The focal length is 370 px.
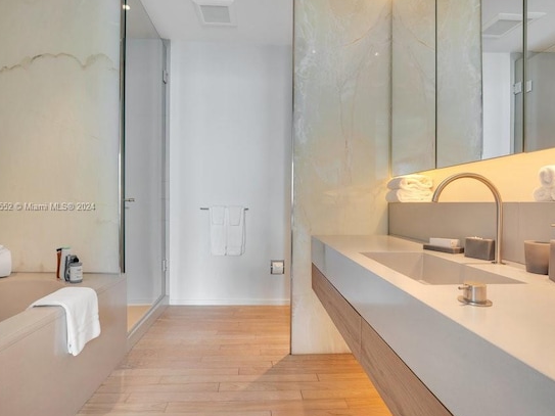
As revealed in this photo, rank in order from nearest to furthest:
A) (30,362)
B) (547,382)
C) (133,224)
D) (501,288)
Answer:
1. (547,382)
2. (501,288)
3. (30,362)
4. (133,224)

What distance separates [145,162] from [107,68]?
79 cm

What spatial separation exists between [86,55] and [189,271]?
185cm

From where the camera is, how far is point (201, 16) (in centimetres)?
285

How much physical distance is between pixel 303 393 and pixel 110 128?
1888 mm

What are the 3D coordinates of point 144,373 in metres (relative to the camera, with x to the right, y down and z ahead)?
(-0.71, 0.90, 2.05)

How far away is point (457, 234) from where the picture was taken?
1.53m

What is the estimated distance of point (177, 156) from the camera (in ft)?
10.9

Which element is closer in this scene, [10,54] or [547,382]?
[547,382]

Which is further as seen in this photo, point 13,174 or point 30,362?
point 13,174

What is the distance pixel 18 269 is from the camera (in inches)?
92.2

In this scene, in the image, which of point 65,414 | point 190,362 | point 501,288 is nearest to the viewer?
point 501,288

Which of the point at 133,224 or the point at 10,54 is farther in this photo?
the point at 133,224

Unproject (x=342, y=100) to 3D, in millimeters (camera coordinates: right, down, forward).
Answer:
(413, -674, 2315)

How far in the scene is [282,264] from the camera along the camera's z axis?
3349 mm

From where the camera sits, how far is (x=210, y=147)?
3.32 metres

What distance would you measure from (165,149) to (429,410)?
3040 mm

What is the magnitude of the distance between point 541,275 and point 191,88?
3.02 m

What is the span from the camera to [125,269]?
7.93 ft

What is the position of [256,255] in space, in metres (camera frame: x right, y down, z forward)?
(-0.19, 0.42, 3.36)

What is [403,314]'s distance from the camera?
2.47ft

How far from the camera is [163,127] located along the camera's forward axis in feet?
10.6

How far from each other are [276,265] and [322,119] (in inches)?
59.7
